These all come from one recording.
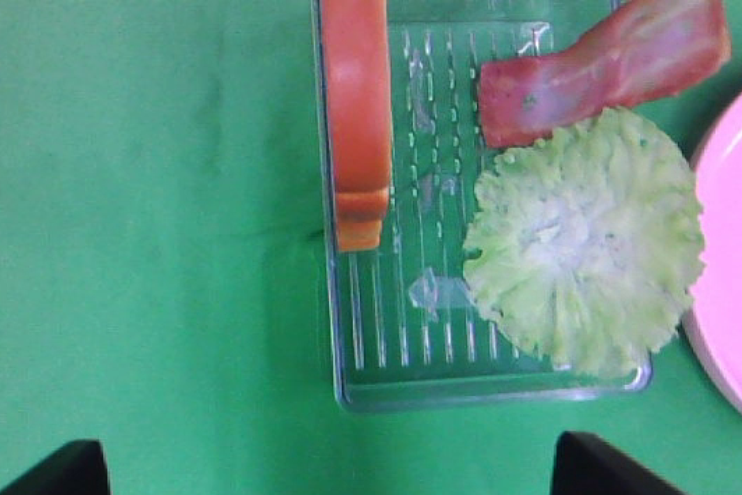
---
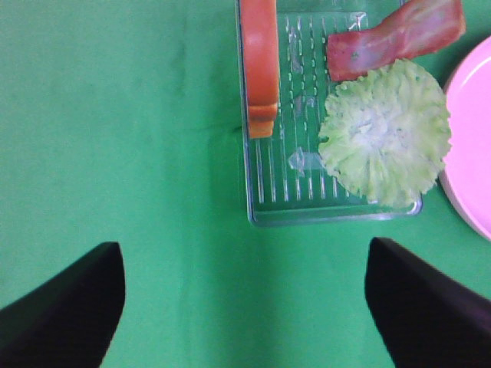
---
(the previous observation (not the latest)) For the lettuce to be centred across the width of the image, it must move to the left.
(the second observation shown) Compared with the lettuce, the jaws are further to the left in the image.
